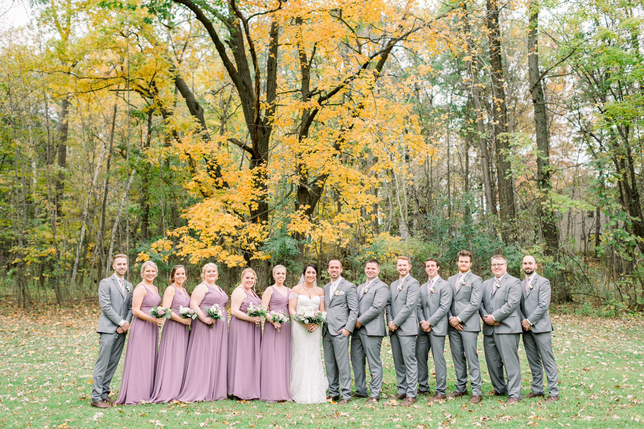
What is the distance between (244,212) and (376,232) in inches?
348

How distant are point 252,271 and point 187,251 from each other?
5.88 metres

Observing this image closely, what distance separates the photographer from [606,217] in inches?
667

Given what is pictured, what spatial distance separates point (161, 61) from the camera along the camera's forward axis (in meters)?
14.1

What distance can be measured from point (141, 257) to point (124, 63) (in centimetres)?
624

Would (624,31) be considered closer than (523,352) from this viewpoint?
No

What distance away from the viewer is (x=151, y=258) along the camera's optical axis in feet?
51.8

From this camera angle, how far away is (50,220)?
682 inches

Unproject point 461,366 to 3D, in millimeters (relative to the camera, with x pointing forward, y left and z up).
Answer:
(6191, -1890, -2064)

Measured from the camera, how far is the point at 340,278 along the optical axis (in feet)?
21.3

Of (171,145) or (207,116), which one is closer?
(171,145)

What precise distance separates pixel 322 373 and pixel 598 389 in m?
3.87

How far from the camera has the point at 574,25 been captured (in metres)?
13.9

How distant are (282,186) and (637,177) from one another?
11618mm

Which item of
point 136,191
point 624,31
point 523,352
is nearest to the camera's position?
point 523,352

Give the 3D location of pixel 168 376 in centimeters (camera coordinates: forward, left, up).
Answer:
(602, 202, -213)

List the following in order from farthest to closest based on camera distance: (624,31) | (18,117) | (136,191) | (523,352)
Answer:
1. (136,191)
2. (18,117)
3. (624,31)
4. (523,352)

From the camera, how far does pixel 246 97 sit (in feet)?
44.3

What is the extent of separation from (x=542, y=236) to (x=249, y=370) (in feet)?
42.1

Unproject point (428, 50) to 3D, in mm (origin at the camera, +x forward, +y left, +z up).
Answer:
(12555, -2938, 4514)

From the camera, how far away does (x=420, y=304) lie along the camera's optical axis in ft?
21.0

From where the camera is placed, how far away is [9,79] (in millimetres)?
14641

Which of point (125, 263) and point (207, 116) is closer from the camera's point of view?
point (125, 263)
